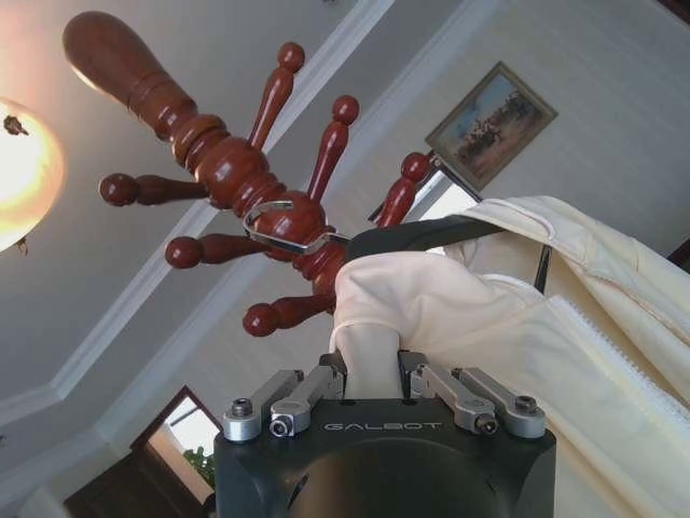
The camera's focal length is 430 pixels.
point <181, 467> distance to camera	13.8 feet
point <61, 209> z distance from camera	6.3 feet
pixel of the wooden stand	<232, 177>
